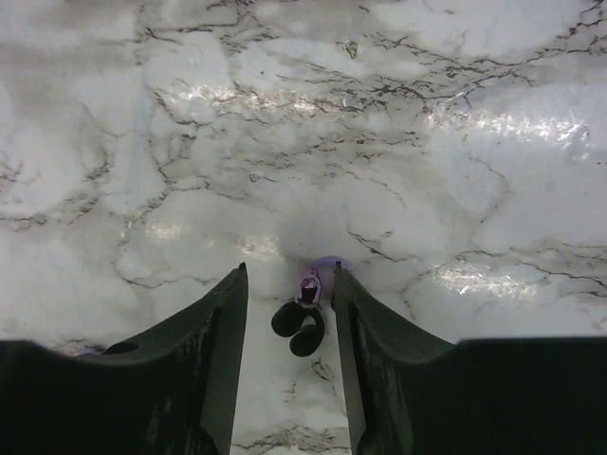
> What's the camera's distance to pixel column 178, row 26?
16.7 centimeters
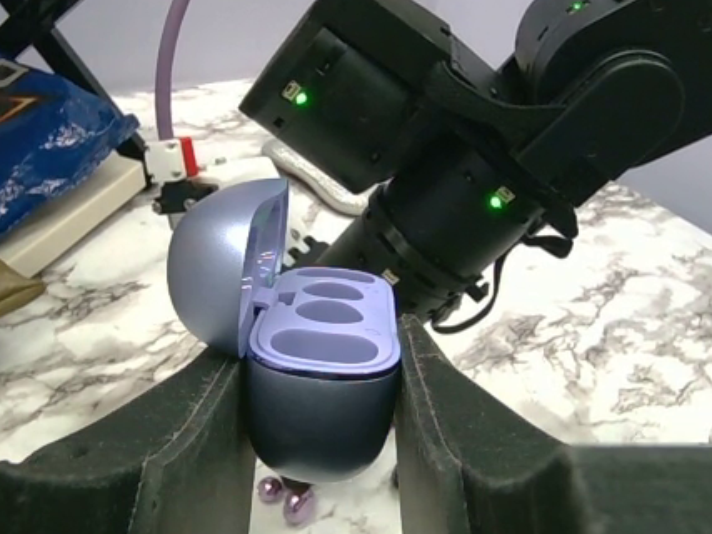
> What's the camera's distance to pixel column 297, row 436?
10.8 centimeters
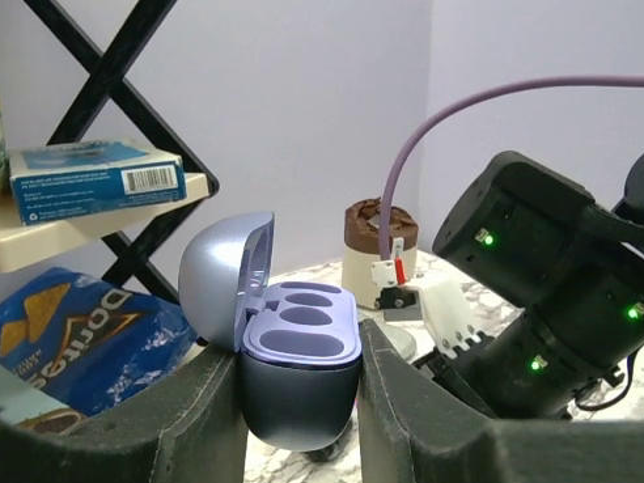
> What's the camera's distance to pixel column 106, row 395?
45.3 centimeters
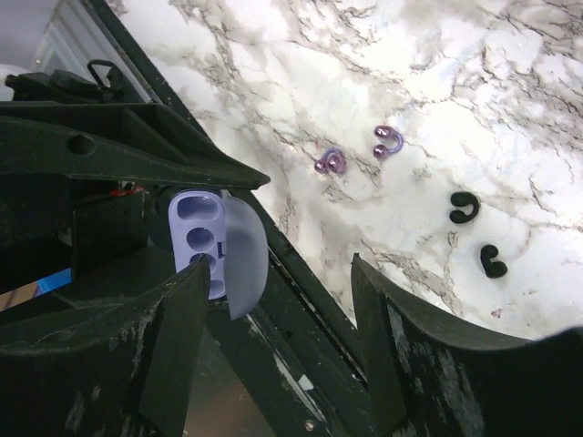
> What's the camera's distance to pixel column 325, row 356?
36.3 centimeters
